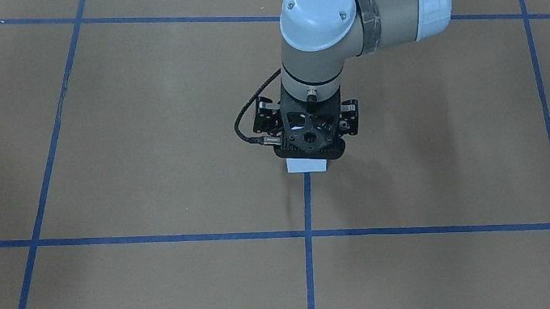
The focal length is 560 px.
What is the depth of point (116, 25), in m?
0.969
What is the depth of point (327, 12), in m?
0.555
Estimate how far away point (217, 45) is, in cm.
96.5
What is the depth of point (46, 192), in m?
0.844
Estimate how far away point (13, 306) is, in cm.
77.3
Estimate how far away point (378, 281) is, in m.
0.809
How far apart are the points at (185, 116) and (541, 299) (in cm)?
61.8
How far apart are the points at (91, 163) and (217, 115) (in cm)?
20.4
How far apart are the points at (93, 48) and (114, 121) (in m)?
0.149
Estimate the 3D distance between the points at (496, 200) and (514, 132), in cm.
12.7
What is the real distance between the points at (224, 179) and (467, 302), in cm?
40.8
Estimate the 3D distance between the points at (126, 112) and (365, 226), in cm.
42.8
